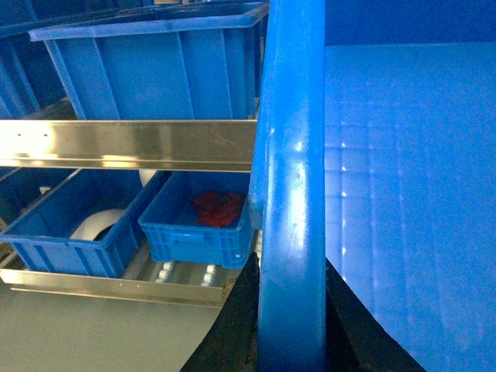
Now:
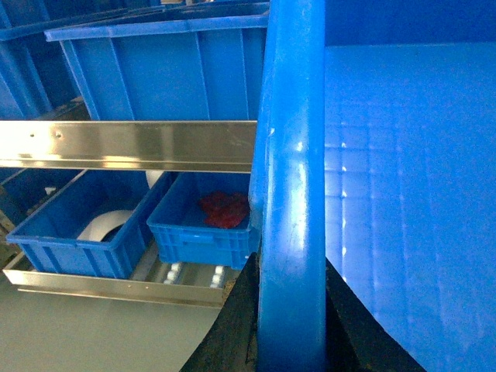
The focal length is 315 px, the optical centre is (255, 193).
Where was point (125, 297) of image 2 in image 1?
[118, 296]
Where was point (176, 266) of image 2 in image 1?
[168, 265]
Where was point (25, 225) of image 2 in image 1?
[17, 224]
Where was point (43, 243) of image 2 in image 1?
[35, 242]
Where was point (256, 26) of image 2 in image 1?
[237, 26]
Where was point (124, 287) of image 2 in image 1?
[116, 286]
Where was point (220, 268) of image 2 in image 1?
[211, 267]
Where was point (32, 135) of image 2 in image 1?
[19, 134]
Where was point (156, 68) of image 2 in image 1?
[140, 68]
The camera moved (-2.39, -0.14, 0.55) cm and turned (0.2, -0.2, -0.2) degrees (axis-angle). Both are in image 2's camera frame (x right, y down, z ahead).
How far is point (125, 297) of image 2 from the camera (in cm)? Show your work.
Same point in image 1: (118, 296)
Lens distortion: small
With the camera's turn undone = (118, 296) rotated by (-0.2, 0.2, 0.2) degrees = (119, 297)
Disparity in x = 119 - 125 = -6 px, too small to triangulate
Depth: about 97.4 cm
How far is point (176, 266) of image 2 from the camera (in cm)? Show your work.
Same point in image 1: (168, 265)
Lens distortion: small
With the camera's turn undone = (168, 265) rotated by (-0.2, 0.2, 0.2) degrees = (169, 266)
Disparity in x = 169 - 176 = -7 px, too small to triangulate
Depth: about 101.4 cm
